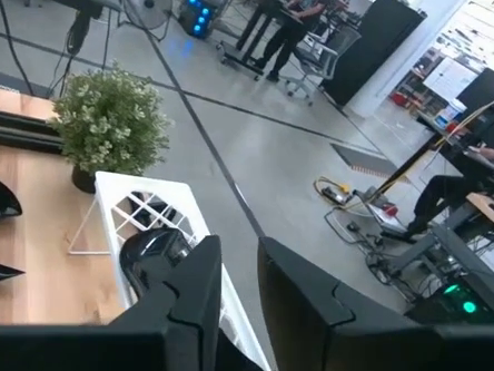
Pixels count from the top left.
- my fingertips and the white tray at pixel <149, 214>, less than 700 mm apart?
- yes
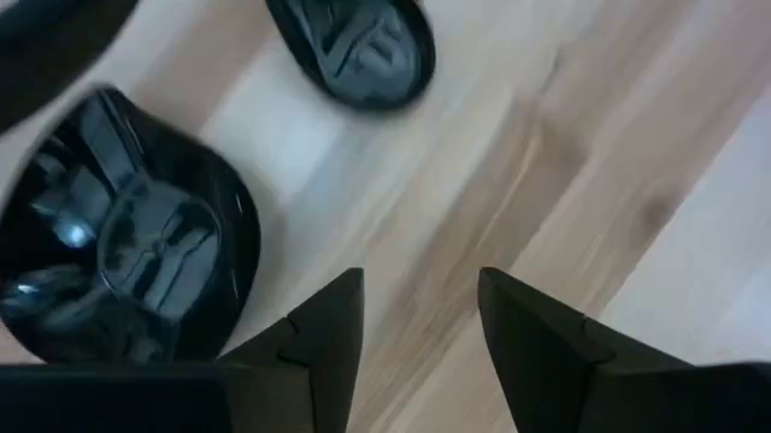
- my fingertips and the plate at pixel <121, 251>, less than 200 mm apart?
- yes
